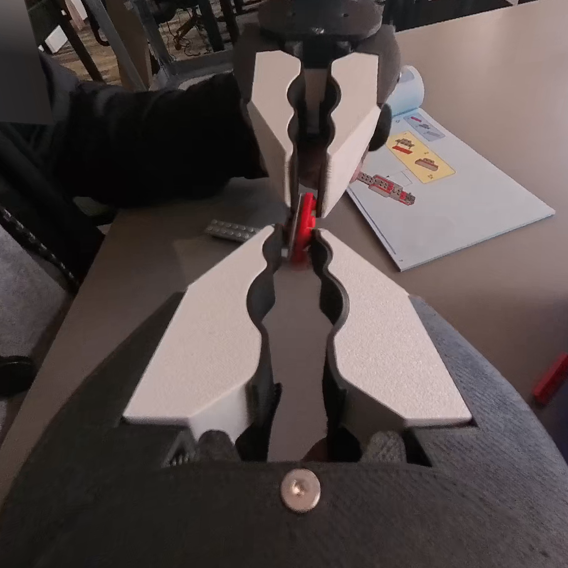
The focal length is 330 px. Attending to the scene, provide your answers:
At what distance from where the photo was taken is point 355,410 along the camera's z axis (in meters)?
0.072

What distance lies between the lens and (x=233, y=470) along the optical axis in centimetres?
5.5

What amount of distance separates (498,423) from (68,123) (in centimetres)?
40.1

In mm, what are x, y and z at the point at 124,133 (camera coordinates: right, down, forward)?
(-150, -145, 317)

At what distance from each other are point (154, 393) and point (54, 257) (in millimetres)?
294

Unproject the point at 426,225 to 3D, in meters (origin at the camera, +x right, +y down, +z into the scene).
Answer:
(0.115, -0.049, 0.259)

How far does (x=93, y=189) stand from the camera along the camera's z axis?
13.72 inches

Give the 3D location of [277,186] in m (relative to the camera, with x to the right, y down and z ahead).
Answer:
(-0.002, -0.044, 0.145)

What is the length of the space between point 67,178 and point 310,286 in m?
0.275

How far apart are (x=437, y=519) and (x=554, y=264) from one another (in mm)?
236

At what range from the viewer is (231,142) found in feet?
1.008

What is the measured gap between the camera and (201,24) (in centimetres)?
316.9

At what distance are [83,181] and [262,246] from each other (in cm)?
31.1

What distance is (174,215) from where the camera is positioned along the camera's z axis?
34.4 cm

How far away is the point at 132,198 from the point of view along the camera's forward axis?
0.356m

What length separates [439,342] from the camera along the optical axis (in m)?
0.081

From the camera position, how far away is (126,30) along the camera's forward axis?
2.015m
